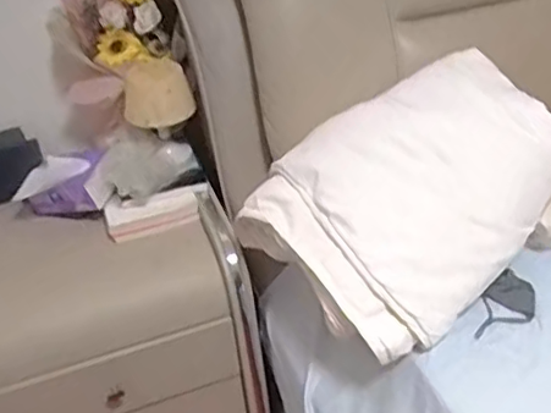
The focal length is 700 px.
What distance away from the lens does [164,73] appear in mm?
1119

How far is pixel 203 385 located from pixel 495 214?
0.53 metres

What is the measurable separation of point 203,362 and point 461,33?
660 mm

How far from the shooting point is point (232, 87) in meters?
1.08

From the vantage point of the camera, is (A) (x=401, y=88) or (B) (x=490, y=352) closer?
(B) (x=490, y=352)

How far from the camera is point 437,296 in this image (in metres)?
0.86

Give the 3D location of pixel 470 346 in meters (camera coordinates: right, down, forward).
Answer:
(0.238, 0.170, 0.856)

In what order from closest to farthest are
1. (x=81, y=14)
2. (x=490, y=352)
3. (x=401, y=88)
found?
(x=490, y=352), (x=401, y=88), (x=81, y=14)

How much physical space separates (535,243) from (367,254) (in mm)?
262

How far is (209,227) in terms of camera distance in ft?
3.49

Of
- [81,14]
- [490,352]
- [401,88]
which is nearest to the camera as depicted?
[490,352]

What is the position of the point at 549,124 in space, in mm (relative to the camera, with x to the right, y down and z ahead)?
(352, -106, 904)

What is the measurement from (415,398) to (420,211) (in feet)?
0.73

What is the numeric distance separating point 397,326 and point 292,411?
40.1cm

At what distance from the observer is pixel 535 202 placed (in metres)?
0.90

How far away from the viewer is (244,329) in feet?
3.59

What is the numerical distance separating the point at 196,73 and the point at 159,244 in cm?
27.5

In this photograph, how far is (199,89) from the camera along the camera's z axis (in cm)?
106.4

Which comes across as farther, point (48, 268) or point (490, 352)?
point (48, 268)

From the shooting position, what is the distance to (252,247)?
1.01 m

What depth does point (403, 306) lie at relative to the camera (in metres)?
0.85

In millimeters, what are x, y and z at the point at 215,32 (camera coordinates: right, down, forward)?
(-86, -251, 1015)

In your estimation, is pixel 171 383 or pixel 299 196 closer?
pixel 299 196
